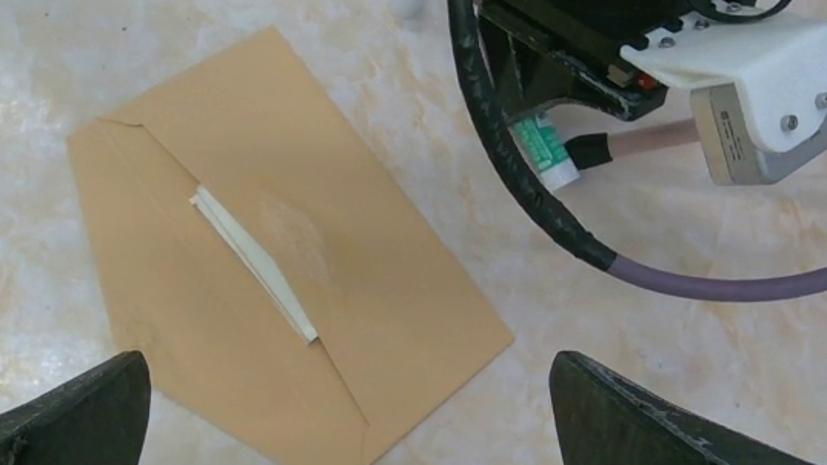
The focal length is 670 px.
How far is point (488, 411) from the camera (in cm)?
35.0
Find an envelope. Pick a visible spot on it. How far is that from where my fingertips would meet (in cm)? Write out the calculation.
Where the fingertips would meet: at (350, 369), depth ~ 14.9 cm
Envelope: at (239, 130), depth ~ 35.2 cm
Ahead = object depth - fingertip depth = 35.2 - 14.9 = 20.3 cm
Right of the fingertips ~ -6.4 cm
Down from the fingertips ~ -9.8 cm
Straight-line distance = sqrt(ahead**2 + right**2 + down**2) = sqrt(20.3**2 + (-6.4)**2 + (-9.8)**2) = 23.4 cm
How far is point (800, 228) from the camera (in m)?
0.43
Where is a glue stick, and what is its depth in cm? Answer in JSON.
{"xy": [533, 130], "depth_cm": 38.2}
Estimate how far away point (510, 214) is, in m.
0.38
